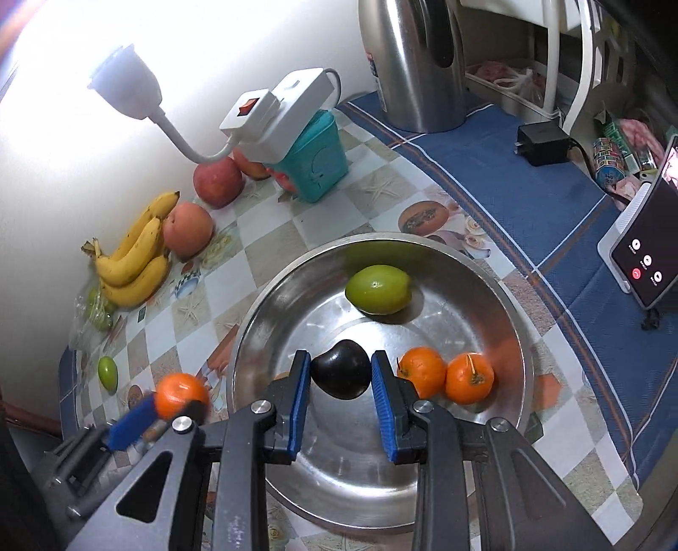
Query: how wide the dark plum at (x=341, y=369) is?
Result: 2.8 cm
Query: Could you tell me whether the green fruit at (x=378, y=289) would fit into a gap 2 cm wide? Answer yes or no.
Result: no
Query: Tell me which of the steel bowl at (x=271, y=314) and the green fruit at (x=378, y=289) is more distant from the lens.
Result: the steel bowl
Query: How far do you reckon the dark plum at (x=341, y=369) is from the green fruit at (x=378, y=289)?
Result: 8.7 cm
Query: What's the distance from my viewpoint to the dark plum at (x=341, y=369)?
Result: 11.8 cm
